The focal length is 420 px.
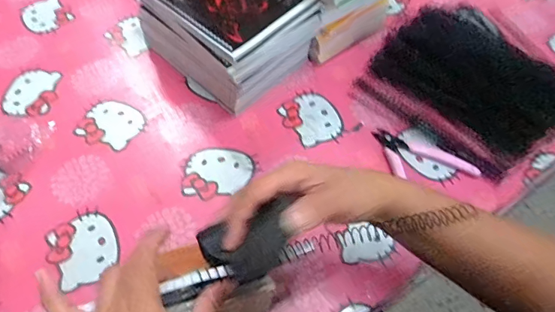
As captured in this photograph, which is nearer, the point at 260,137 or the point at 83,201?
the point at 83,201

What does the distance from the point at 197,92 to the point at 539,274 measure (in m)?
0.418

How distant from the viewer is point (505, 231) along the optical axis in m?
0.364

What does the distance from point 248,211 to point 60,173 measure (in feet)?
1.006

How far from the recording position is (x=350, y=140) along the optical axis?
0.557 metres

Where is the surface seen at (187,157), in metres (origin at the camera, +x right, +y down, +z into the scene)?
(-0.114, 0.001, 0.523)

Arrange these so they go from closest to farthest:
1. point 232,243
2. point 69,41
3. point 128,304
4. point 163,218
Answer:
1. point 128,304
2. point 232,243
3. point 163,218
4. point 69,41

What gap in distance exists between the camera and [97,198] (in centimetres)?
48.5

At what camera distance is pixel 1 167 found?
485 millimetres

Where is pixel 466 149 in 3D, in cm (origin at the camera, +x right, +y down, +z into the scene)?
(23.3, -1.1, 56.0)

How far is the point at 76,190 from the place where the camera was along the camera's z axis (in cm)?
48.7

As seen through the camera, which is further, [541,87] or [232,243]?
[541,87]

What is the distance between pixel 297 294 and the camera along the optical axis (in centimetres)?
45.4

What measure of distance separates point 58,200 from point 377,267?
368 mm

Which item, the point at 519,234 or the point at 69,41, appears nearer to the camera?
the point at 519,234

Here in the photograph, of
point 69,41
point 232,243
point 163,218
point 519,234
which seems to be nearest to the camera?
point 232,243

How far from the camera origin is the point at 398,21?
62.3cm

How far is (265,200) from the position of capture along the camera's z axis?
31.6 centimetres

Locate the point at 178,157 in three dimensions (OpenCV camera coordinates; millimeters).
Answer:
(-126, 1, 521)

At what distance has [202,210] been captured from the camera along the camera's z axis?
1.599ft

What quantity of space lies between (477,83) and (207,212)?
385mm

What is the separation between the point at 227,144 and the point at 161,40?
0.590 ft
